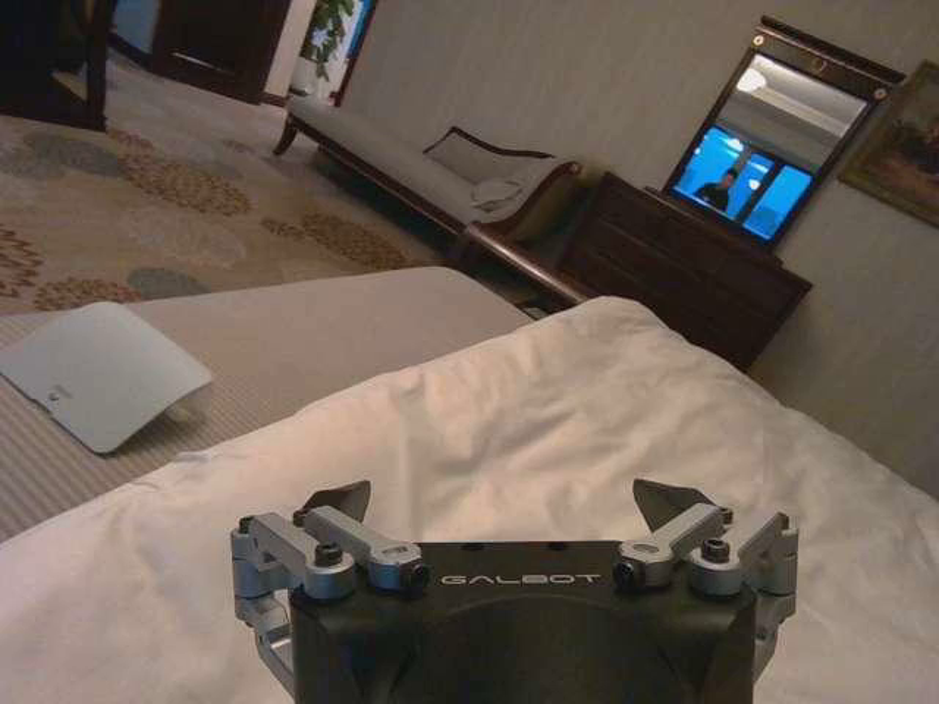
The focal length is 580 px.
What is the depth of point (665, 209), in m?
2.894
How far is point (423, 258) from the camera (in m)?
3.116
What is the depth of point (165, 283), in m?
1.775
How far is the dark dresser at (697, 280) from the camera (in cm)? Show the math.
Actual size ≈ 110.9 cm
Edge pixels: (581, 219), (780, 324)
Size in pixels = √((780 − 581)² + (324 − 219)²) = 225 px
Depth = focal length × actual size / size in pixels = 580 × 110.9 / 225 = 285.9 cm
